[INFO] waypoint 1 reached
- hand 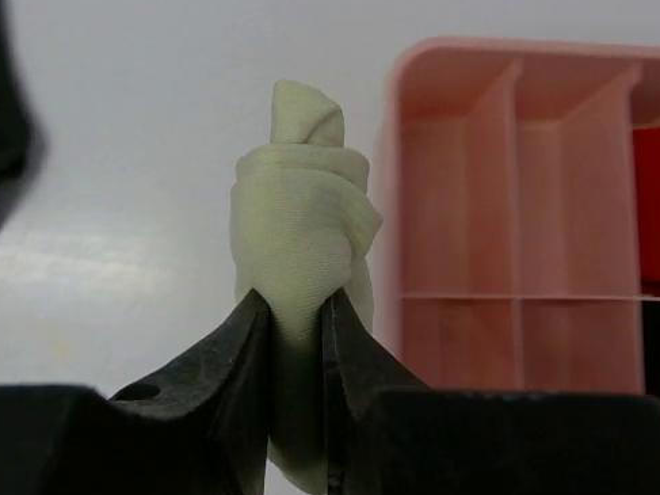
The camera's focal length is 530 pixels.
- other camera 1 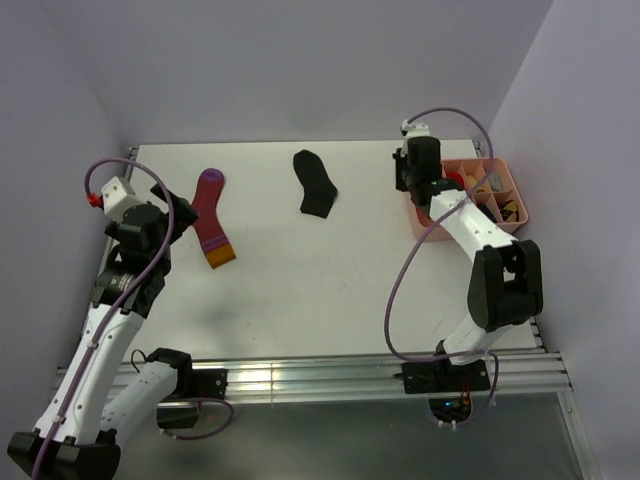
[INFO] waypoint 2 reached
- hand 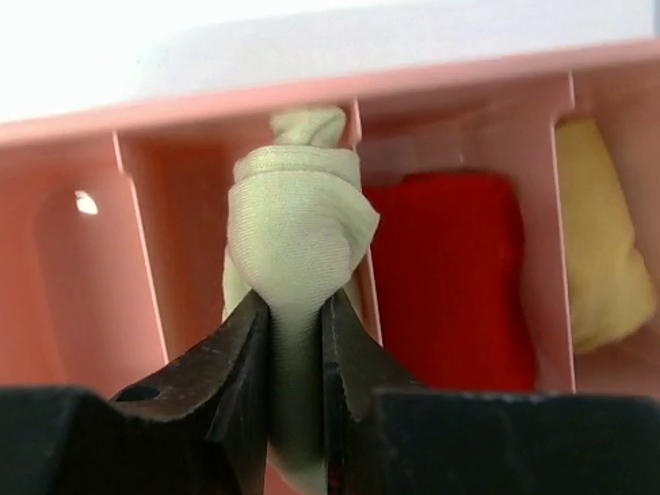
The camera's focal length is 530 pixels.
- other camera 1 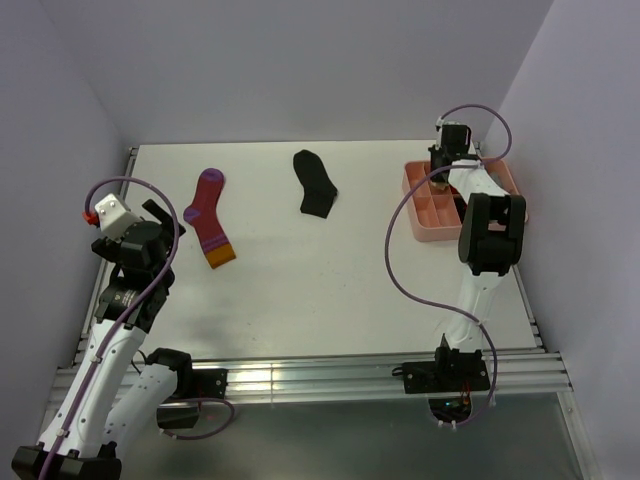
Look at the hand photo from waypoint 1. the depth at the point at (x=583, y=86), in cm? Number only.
28.4
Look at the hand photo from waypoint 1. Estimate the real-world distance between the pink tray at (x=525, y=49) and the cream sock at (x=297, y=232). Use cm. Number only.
18.4
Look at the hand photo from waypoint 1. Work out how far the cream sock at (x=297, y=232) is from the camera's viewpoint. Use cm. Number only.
12.4
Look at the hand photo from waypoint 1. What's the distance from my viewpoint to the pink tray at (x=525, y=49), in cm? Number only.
24.9
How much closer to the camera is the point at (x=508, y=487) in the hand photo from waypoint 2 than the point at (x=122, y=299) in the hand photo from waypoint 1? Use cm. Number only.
26.9
